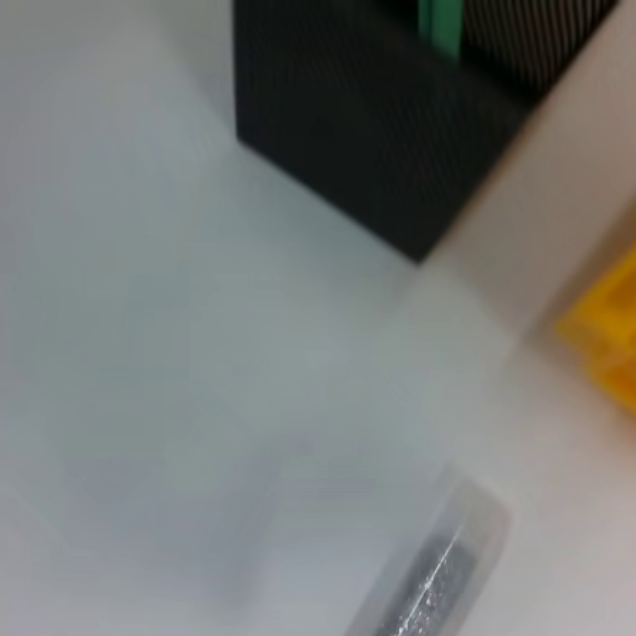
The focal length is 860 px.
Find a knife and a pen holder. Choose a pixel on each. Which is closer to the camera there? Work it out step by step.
Knife: at (418, 619), depth ≈ 24.3 cm
Pen holder: at (381, 116), depth ≈ 19.7 cm
Comparison: 19.7 < 24.3
Answer: pen holder
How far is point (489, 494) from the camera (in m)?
0.25
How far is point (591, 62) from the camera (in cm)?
28.2
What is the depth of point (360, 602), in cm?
24.4
